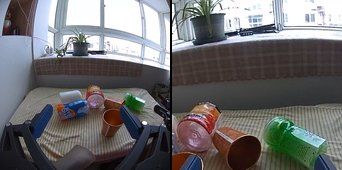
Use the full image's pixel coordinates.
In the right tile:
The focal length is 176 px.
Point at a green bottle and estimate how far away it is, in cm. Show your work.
Pixel: (294, 142)
Edge pixels: (286, 155), (301, 128)
Apparent size = sqrt((301 - 286)^2 + (155 - 128)^2) = 31 px
Real size ≈ 5.6 cm
Distance from the camera = focal length * real size / apparent size = 176 * 5.6 / 31 = 31.8 cm
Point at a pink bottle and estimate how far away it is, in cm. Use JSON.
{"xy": [198, 129], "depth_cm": 33.8}
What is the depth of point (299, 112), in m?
0.474
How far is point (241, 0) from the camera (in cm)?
112.0
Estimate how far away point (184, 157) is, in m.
0.239
